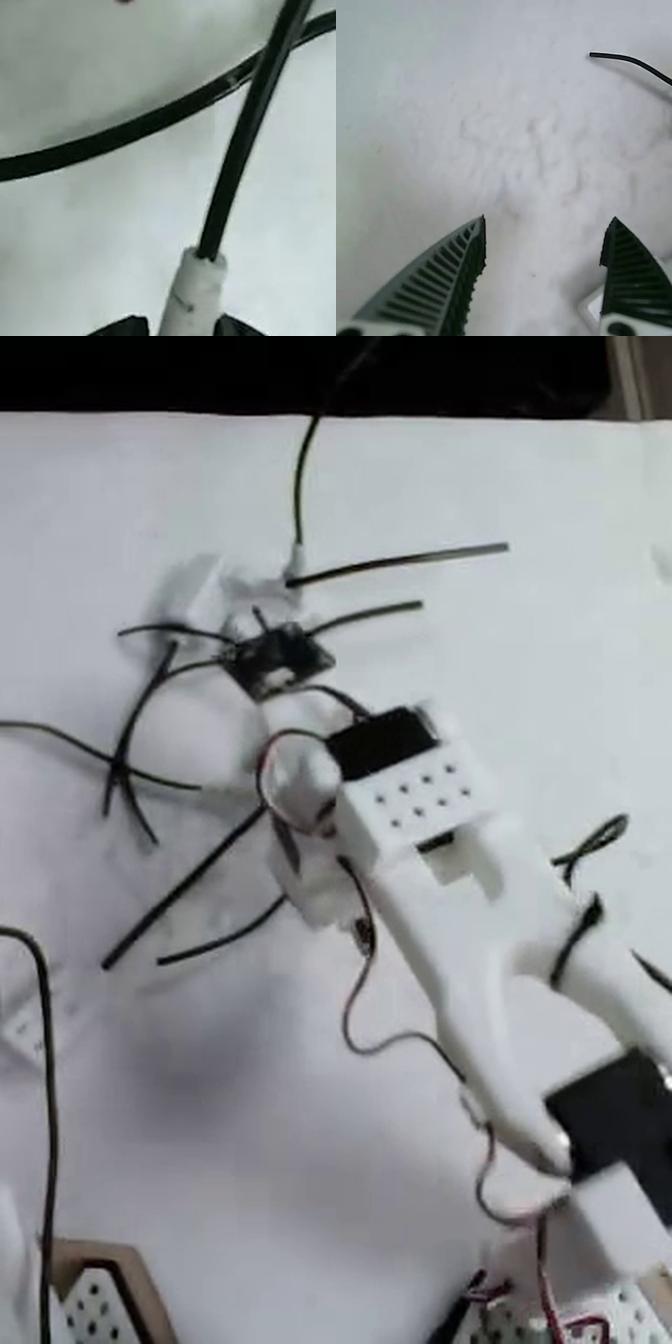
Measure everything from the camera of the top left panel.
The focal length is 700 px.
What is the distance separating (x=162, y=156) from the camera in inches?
6.08

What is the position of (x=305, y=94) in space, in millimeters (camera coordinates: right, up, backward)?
(29, 16, -148)

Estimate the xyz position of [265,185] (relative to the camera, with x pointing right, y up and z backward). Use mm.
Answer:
(22, -4, -156)

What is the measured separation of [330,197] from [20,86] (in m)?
0.071

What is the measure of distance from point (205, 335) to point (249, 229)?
0.042 metres

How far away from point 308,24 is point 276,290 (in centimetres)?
6.2

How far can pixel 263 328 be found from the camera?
167 mm

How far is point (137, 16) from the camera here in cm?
14.5

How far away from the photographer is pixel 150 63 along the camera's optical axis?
0.486 feet

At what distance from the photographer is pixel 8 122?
15.4 centimetres

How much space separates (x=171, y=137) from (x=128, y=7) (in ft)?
0.092

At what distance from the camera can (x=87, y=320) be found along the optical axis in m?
0.169

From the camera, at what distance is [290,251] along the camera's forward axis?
0.160 meters

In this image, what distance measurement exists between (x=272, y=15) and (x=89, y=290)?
0.247ft

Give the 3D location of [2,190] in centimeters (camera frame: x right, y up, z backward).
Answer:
(-3.7, -0.5, -15.9)

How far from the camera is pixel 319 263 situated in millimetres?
161

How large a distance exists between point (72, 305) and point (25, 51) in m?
0.060

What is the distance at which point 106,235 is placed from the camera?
161mm
